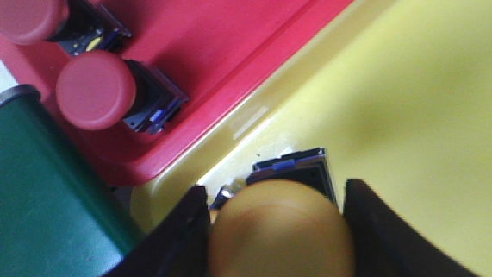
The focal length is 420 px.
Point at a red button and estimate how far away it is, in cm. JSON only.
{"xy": [96, 84], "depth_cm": 20.2}
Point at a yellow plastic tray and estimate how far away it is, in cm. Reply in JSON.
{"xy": [422, 89], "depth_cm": 25.9}
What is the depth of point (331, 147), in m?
0.264
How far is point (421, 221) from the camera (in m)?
0.253
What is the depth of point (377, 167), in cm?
25.9
